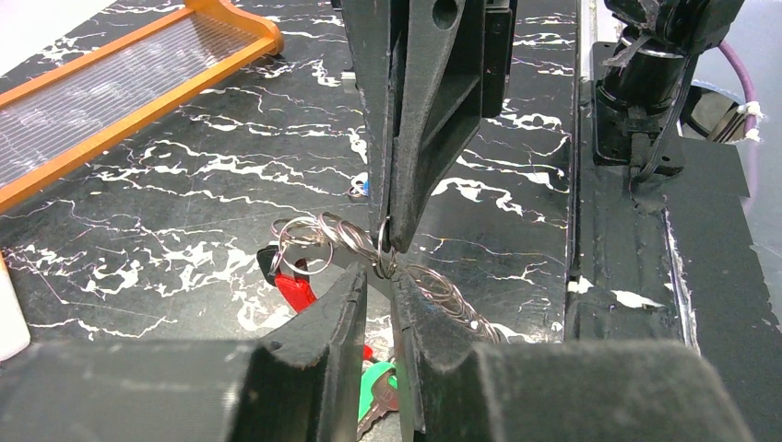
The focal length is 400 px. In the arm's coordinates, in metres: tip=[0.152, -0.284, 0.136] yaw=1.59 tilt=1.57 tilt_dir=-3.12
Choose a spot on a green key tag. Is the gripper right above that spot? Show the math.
Green key tag: at (381, 367)
Going straight down, the gripper lands at: (377, 272)
Error right in the image: about -0.006 m
Error up in the image: about 0.005 m (as if seen from straight overhead; perspective puts the point's pixel below the landing spot)
Image right, in the arm's axes = (cos(yaw), sin(yaw)) = (cos(1.59), sin(1.59)) = (-0.019, 1.000)
Image up, in the arm's axes = (-sin(yaw), cos(yaw)) = (-1.000, -0.019)
Move = error right * image right + error up * image up = -0.006 * (-0.019, 1.000) + 0.005 * (-1.000, -0.019) = (-0.005, -0.006) m
New position = tip + move = (0.152, -0.284) + (-0.005, -0.006) = (0.147, -0.290) m
Distance to move = sqrt((-0.005)^2 + (-0.006)^2) = 0.008 m
Lined up (within 0.02 m)? 0.008 < 0.02, so yes
